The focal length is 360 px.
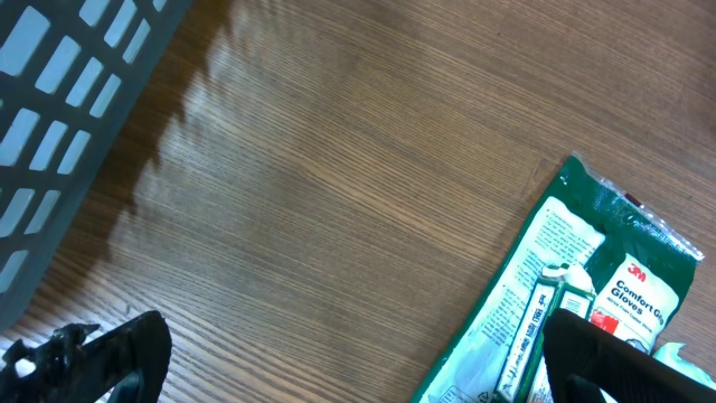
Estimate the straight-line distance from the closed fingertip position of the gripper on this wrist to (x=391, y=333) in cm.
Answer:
18.3

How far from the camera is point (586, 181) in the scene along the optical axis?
285 millimetres

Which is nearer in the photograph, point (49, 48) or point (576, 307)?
point (49, 48)

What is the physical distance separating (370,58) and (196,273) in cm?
20.5

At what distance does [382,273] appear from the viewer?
10.56 inches

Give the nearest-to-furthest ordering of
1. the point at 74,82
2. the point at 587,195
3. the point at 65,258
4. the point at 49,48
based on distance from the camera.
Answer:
the point at 49,48 → the point at 74,82 → the point at 65,258 → the point at 587,195

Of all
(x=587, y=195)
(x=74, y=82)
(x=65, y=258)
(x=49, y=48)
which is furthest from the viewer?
(x=587, y=195)

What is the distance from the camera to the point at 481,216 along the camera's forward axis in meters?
0.28

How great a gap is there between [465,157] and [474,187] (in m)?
0.02

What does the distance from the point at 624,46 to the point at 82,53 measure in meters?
0.39

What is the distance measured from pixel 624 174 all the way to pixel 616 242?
6.1 cm

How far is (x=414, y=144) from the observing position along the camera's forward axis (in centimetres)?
27.9

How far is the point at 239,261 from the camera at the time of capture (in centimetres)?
25.9

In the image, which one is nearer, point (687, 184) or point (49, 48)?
point (49, 48)

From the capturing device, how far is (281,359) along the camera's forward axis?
25.7 cm

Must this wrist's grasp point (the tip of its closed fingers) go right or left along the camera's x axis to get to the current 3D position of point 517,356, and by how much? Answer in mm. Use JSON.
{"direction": "right", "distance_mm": 110}

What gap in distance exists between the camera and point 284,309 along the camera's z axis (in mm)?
259

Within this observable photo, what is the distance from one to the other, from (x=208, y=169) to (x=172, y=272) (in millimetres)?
77

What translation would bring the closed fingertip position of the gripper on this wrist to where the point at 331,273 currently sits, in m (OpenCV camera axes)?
(-0.020, 0.018, 0.170)

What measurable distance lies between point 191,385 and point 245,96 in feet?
0.69

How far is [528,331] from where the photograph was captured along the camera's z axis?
0.25 metres

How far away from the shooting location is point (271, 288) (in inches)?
10.23

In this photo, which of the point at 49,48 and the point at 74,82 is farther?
the point at 74,82

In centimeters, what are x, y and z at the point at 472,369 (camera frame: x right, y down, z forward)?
(7.8, 11.6, 25.1)

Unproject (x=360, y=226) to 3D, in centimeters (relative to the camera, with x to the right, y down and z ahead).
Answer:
(0.1, 1.8, 27.0)

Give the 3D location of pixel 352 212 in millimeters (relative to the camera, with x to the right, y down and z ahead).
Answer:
(-5, 7, 270)

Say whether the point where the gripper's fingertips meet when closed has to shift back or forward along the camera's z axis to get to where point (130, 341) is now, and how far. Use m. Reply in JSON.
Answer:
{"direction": "back", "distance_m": 0.018}
